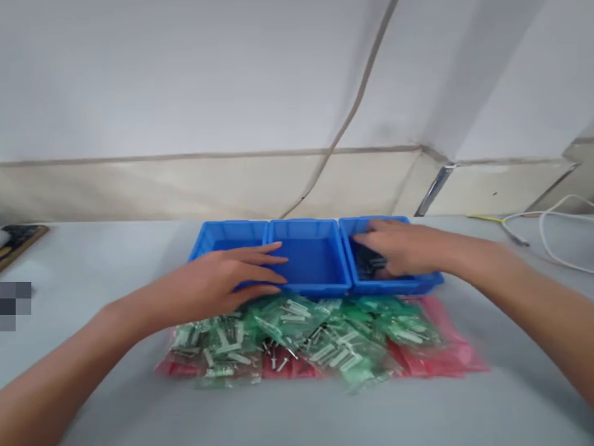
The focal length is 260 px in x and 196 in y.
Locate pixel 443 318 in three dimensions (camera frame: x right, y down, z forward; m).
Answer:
(0.165, 0.145, 0.296)

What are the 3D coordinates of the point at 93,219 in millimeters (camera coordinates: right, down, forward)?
(-432, -10, 524)

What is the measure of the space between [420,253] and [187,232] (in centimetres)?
37.7

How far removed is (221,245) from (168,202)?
200mm

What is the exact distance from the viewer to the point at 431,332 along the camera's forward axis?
0.256 meters

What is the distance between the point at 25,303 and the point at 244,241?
317mm

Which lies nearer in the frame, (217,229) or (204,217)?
(217,229)

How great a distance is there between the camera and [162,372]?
0.235 m

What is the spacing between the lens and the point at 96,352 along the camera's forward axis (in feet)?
0.555

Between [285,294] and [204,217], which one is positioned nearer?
[285,294]

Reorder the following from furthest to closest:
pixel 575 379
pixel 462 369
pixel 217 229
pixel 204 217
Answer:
pixel 204 217
pixel 217 229
pixel 462 369
pixel 575 379

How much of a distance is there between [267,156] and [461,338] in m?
0.419

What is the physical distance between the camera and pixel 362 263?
364 mm

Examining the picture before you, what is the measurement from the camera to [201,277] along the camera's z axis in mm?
207

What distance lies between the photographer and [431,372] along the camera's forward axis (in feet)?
0.763

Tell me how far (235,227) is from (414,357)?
0.973 feet

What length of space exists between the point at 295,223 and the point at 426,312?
222 mm

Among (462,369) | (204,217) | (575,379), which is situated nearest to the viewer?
(575,379)

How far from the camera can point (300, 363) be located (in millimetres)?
237

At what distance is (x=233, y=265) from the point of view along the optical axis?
22.1cm

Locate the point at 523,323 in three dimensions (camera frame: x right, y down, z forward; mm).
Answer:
(181, 108, 214)

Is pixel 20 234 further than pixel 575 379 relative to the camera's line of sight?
Yes

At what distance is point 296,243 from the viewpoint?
15.85 inches
